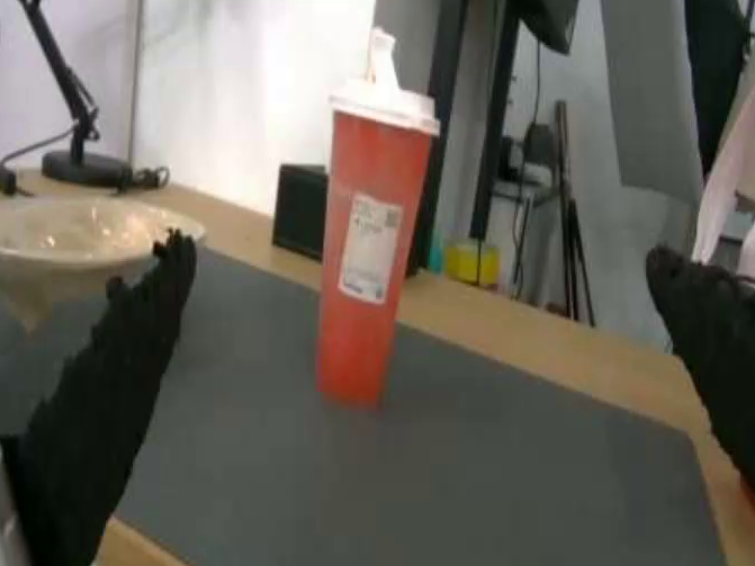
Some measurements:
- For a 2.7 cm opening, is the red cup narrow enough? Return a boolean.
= False
